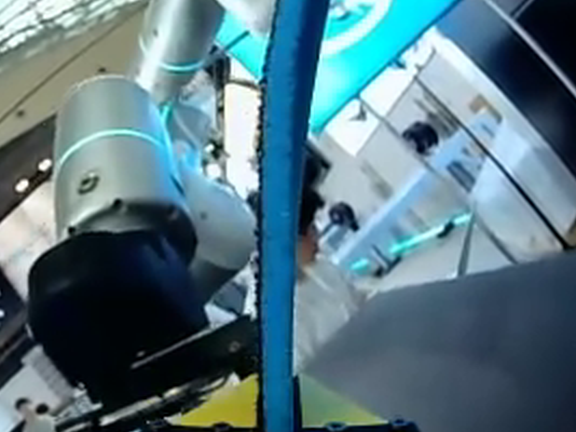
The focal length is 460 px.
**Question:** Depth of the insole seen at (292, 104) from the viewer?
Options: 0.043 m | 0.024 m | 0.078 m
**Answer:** 0.078 m

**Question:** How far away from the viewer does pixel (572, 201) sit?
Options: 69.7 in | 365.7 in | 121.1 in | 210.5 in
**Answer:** 69.7 in

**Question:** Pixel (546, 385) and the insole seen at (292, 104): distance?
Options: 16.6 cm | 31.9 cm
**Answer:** 31.9 cm

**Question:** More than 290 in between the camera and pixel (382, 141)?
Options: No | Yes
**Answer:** No

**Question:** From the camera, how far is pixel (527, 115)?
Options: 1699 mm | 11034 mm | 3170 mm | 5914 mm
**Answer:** 1699 mm

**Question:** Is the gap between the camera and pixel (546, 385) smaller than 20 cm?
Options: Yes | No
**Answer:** No

